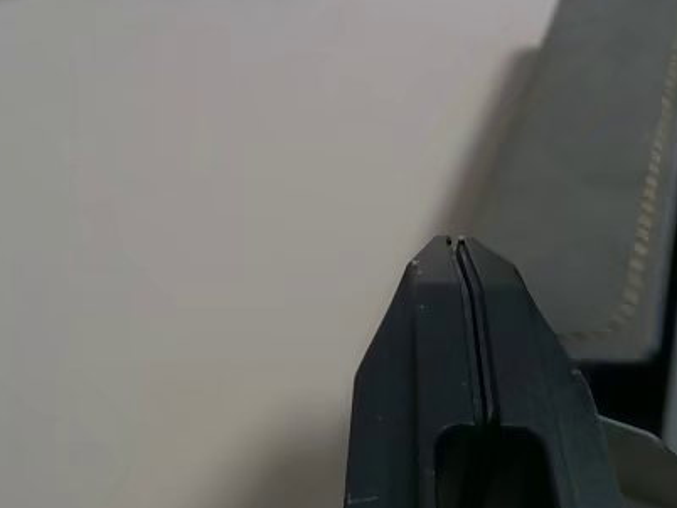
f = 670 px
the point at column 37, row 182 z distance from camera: 8 in
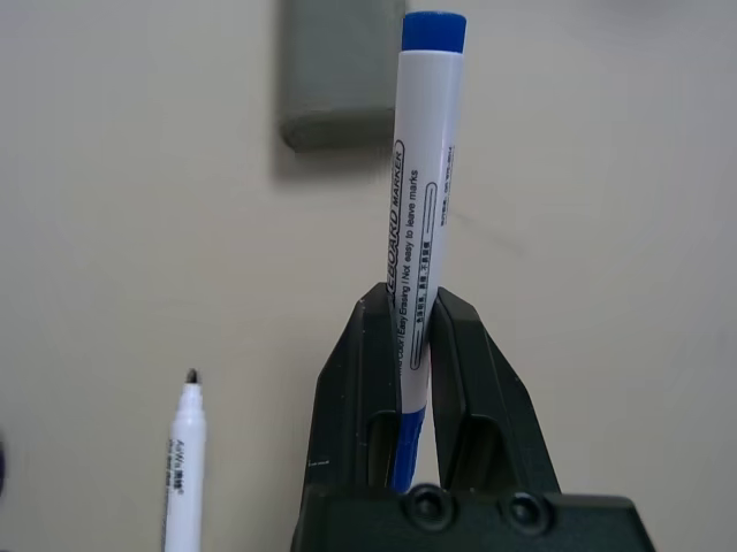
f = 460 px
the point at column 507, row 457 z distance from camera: 3 in
